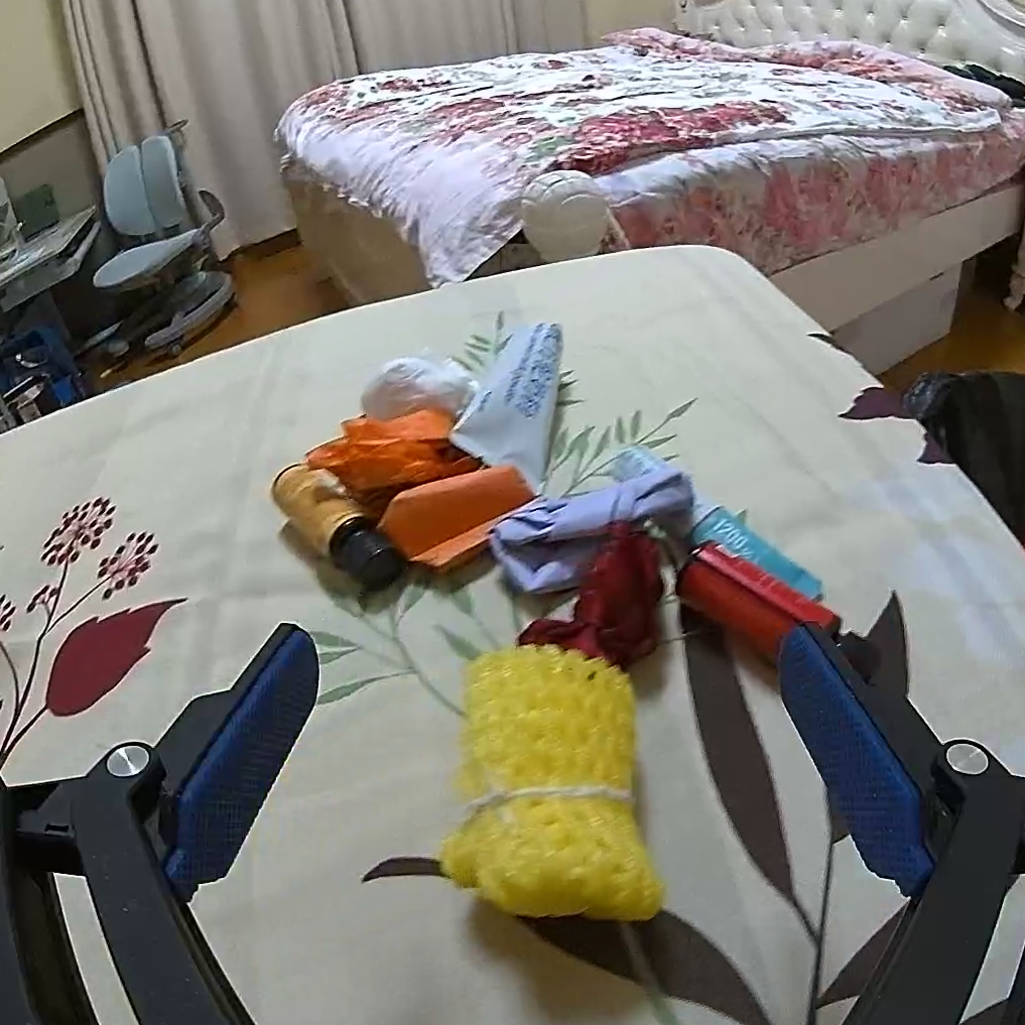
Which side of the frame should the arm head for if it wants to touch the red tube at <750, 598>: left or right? Right
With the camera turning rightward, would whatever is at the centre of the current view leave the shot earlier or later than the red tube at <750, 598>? Earlier
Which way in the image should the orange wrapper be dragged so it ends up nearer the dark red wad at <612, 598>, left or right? Right
